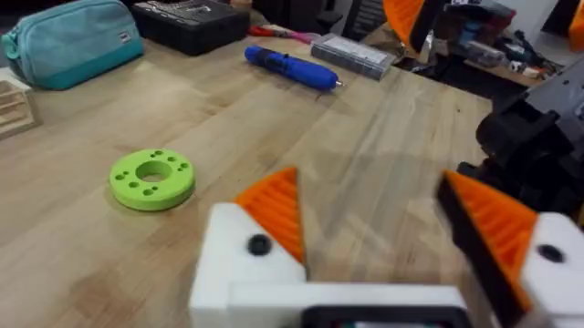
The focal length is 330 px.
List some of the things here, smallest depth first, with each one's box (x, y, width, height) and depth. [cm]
- green round disc: [109, 149, 86, 62]; 38.5 cm
- teal pencil case: [2, 0, 141, 89]; 48.8 cm
- black case: [131, 0, 119, 56]; 65.5 cm
- blue electric screwdriver: [245, 46, 98, 45]; 65.6 cm

